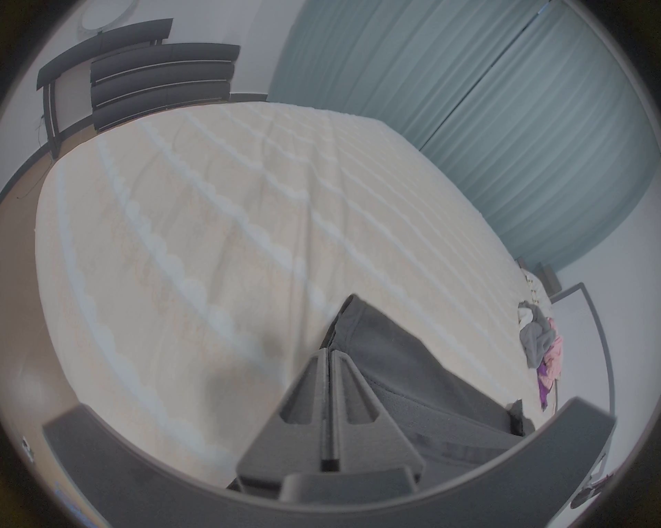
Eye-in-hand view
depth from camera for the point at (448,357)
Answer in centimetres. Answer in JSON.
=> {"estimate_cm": 19}
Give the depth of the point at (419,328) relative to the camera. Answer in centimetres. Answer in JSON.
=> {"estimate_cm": 19}
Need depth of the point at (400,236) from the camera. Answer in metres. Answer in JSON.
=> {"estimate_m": 0.27}
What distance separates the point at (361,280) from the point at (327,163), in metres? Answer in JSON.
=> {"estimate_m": 0.22}
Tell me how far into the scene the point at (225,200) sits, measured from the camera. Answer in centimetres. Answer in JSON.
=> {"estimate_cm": 16}
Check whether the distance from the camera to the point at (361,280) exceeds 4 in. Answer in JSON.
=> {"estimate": true}
